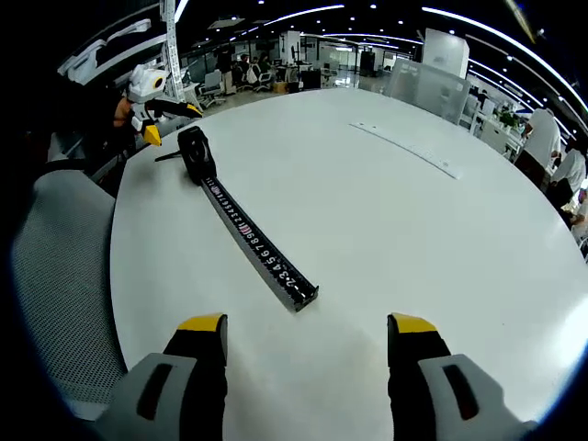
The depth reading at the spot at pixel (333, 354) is 134 millimetres.
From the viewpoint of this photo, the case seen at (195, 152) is 254 millimetres away.
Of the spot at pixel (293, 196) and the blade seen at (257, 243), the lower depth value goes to the blade seen at (257, 243).
